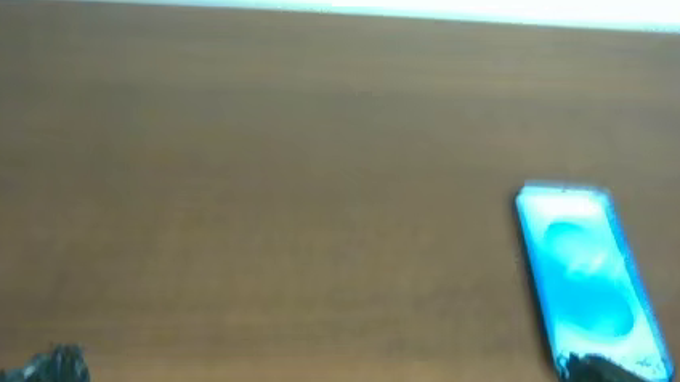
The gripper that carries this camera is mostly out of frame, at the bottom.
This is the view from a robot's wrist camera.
(1) how far forward along the gripper's axis is the phone at column 590, row 289 relative to the finger tips
1) 111 millimeters 2) 229 millimeters
Solution: 2) 229 millimeters
(2) how much left or right till im lined up with the phone at column 590, row 289
1) left by 183 millimeters 2) right by 183 millimeters
Solution: 2) right by 183 millimeters
